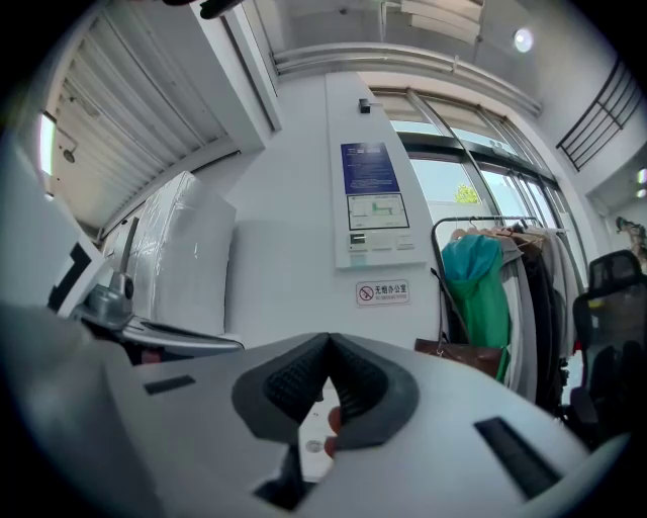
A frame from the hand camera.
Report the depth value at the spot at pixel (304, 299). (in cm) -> I'd estimate 69.5 cm.
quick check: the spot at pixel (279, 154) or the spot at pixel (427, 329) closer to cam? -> Closer: the spot at pixel (427, 329)
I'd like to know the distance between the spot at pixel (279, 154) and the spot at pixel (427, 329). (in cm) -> My estimate is 145.1 cm.
